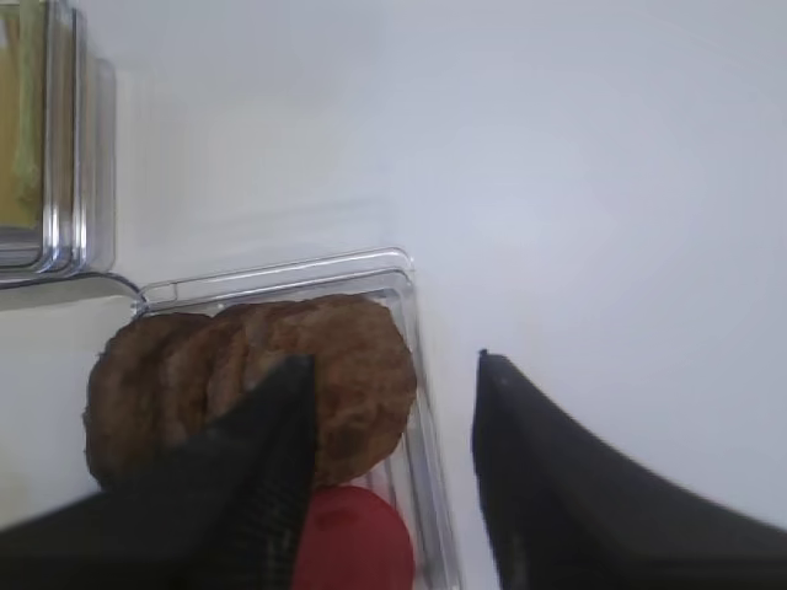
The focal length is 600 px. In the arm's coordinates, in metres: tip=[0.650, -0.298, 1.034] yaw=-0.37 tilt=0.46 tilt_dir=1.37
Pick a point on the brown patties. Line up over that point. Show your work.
Brown patties: pixel (331, 369)
Spot straight below the gripper: (424, 365)
Error right in the picture ≈ -0.043 m
Error up in the picture ≈ 0.002 m
Picture right, in the arm's axes = (cos(yaw), sin(yaw)) = (cos(-0.37), sin(-0.37)) = (0.932, -0.362)
Picture up, in the arm's axes = (-sin(yaw), cos(yaw)) = (0.362, 0.932)
Move = error right × picture right + error up × picture up = -0.043 × (0.932, -0.362) + 0.002 × (0.362, 0.932) = (-0.039, 0.017) m
Goal = tip + move = (0.650, -0.298) + (-0.039, 0.017) = (0.611, -0.281) m
Length of the move = √((-0.039)² + 0.017²) = 0.043 m
Lined up to begin with (within 0.02 m)? 0.043 ≥ 0.02, so no
